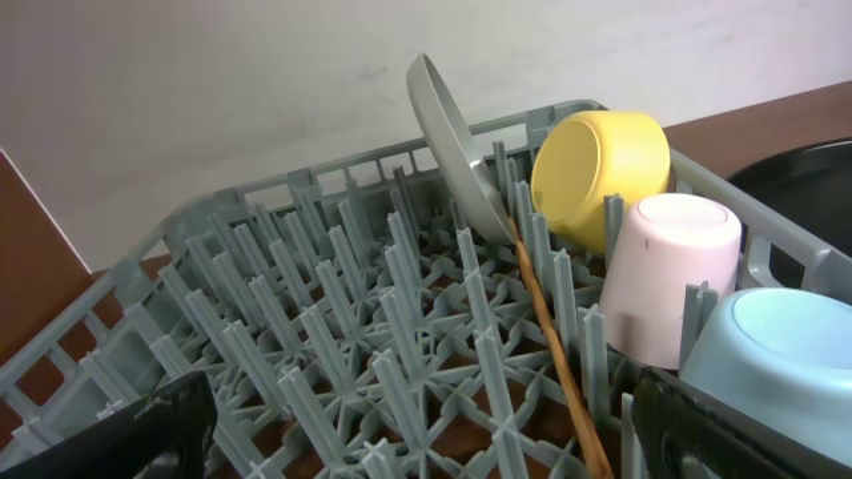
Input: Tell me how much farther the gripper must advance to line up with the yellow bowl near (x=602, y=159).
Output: Roughly 22.8 cm.
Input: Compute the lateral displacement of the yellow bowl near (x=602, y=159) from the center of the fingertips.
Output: Right by 12.4 cm.
